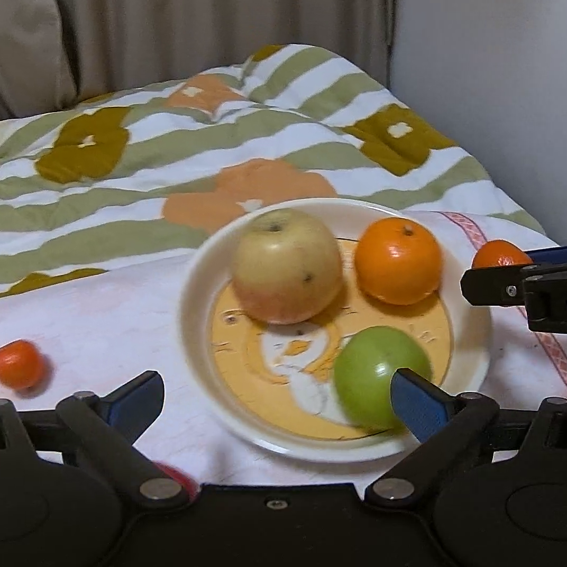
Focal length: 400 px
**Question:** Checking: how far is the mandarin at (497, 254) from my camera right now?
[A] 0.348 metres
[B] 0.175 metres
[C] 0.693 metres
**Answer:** B

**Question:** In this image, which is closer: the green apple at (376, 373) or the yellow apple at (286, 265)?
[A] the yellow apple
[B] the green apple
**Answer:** B

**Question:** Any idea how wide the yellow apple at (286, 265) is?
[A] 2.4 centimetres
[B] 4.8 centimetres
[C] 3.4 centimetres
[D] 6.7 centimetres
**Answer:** D

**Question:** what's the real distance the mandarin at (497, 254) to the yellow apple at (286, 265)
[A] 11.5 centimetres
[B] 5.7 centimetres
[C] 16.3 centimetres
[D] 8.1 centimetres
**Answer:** A

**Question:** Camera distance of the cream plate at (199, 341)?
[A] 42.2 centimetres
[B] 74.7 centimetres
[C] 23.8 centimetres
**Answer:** C

